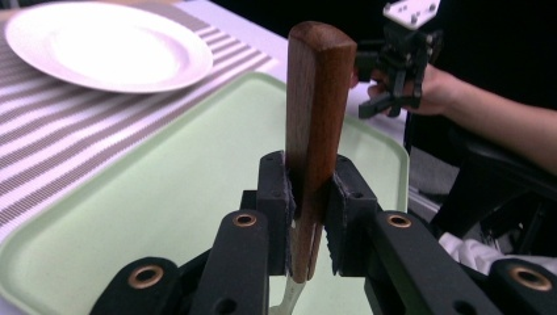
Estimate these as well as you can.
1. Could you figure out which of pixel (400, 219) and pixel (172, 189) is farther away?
pixel (172, 189)
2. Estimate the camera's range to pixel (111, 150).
about 265 millimetres
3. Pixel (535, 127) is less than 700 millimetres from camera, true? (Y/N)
Y
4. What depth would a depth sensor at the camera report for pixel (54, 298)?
about 172 millimetres
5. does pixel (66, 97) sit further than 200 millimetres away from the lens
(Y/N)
Y
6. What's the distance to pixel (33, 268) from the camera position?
about 180 millimetres
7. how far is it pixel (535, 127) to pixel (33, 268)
about 558 millimetres
